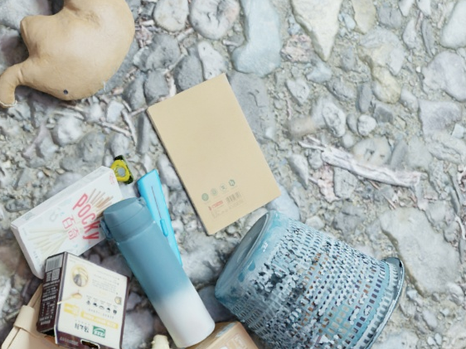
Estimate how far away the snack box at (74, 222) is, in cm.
101.5
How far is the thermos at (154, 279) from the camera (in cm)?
103.7
